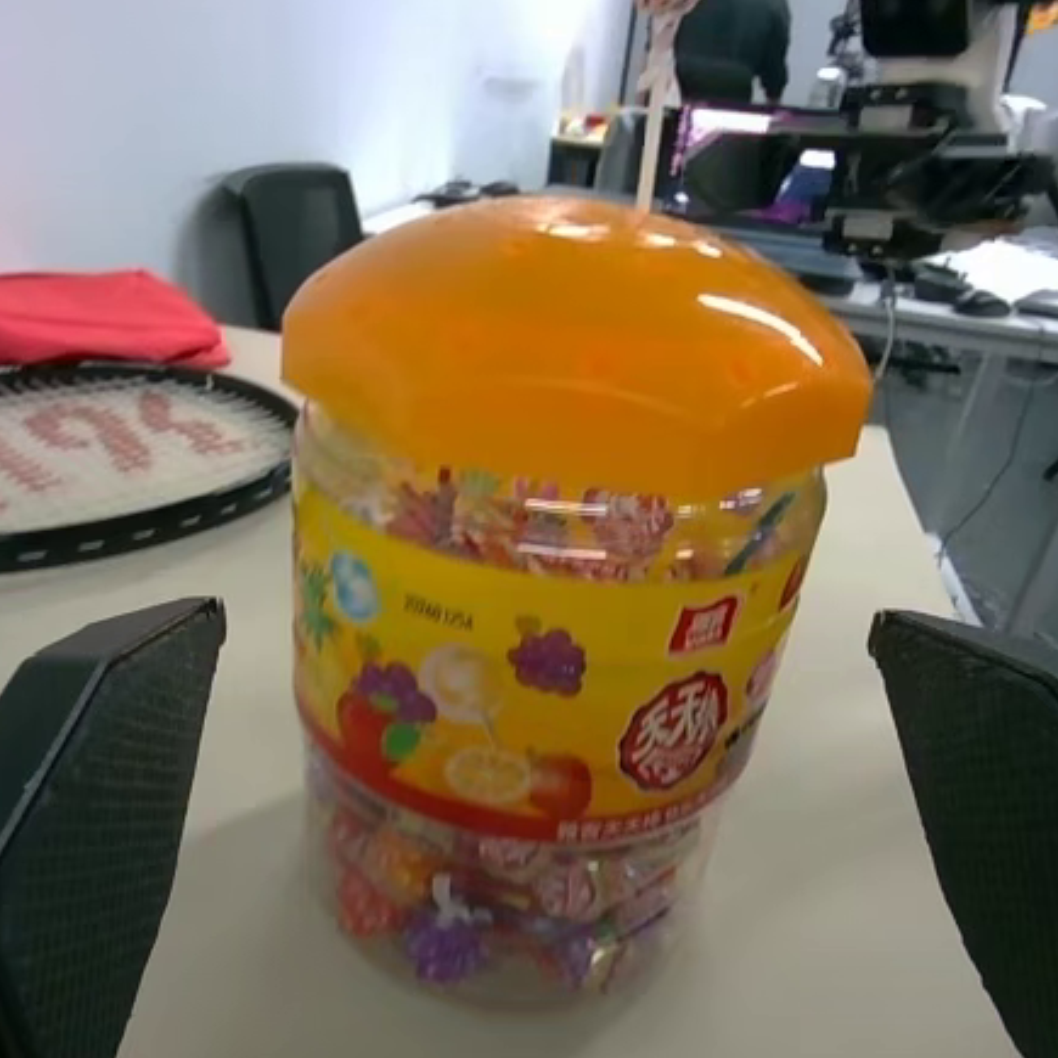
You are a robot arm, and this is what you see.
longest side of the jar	7.5 in
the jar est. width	4.4 in
